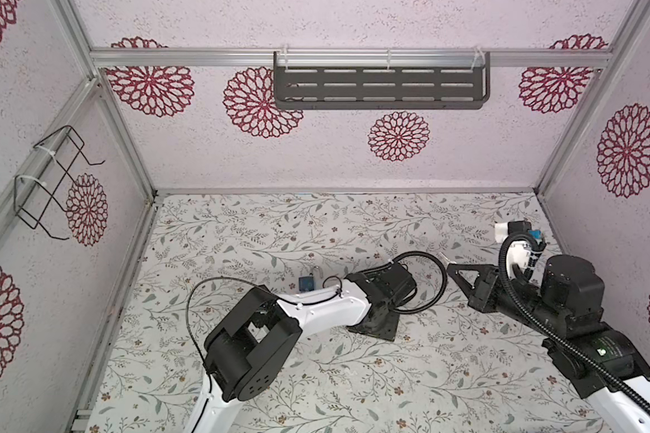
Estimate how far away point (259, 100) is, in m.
1.053
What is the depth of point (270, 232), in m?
1.138
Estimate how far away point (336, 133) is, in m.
1.137
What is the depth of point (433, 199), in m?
1.227
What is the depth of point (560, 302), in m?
0.537
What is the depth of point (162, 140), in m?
1.134
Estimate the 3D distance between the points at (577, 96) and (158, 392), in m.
1.210
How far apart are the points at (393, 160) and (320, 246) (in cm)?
33.8
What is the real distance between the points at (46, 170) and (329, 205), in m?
0.685
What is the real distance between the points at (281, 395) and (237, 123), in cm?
68.6
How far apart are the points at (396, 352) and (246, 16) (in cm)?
79.9
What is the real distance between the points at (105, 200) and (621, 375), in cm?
109.4
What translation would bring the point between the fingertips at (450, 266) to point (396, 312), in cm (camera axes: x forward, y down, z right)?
15.6, 10.9, -6.6
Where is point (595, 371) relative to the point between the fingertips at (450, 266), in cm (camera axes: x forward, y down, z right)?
-22.6, 10.3, 10.3
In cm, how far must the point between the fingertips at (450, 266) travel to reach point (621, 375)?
28.4
